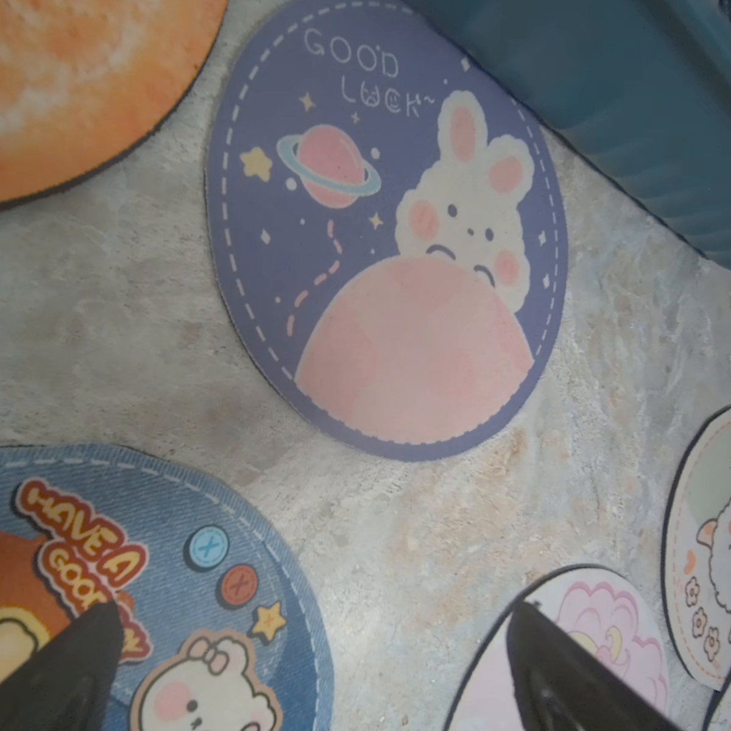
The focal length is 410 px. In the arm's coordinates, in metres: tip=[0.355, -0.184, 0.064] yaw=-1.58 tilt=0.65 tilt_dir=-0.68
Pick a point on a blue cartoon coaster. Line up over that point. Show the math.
Blue cartoon coaster: pixel (386, 201)
Spot straight below the gripper: (258, 536)
Error right in the image ~ 0.052 m
Error up in the image ~ 0.116 m
Image right, in the arm's axes = (cos(yaw), sin(yaw)) = (cos(-1.58), sin(-1.58)) = (-0.009, -1.000)
Image up, in the arm's axes = (-sin(yaw), cos(yaw)) = (1.000, -0.009)
Move = error right * image right + error up * image up = 0.052 * (-0.009, -1.000) + 0.116 * (1.000, -0.009) = (0.116, -0.053) m
Target = tip + move = (0.355, -0.184) + (0.116, -0.053) = (0.471, -0.237) m
Distance to move = sqrt(0.116**2 + (-0.053)**2) = 0.128 m
Already lined up (within 0.02 m)? 0.128 >= 0.02, so no
